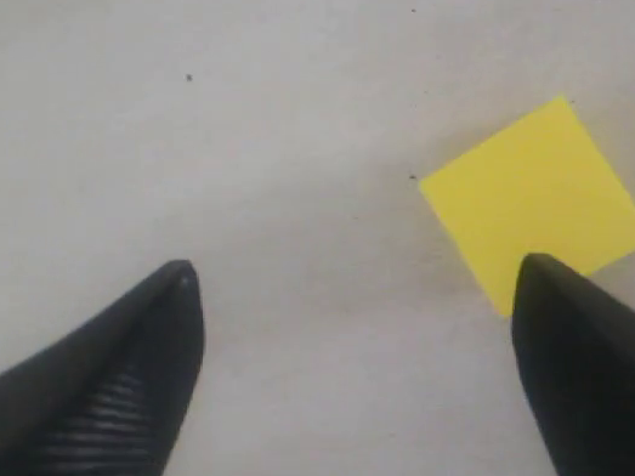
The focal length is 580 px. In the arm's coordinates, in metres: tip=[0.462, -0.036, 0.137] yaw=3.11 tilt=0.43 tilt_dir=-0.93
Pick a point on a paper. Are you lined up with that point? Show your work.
Paper: pixel (534, 190)
Going straight down, the gripper lands at: (436, 244)
Offset right in the picture: about 0.041 m
Offset up in the picture: about 0.029 m
Picture right, in the arm's axes = (cos(yaw), sin(yaw)) = (cos(3.11), sin(3.11)) = (-1.000, 0.032)
Picture up, in the arm's axes = (-sin(yaw), cos(yaw)) = (-0.032, -1.000)
Move = offset right * picture right + offset up * picture up = 0.041 * (-1.000, 0.032) + 0.029 * (-0.032, -1.000) = (-0.042, -0.028) m
Target = tip + move = (0.462, -0.036) + (-0.042, -0.028) = (0.420, -0.064) m
Length of the move = sqrt((-0.042)^2 + (-0.028)^2) = 0.050 m
Lined up (within 0.02 m)? 0.050 >= 0.02, so no
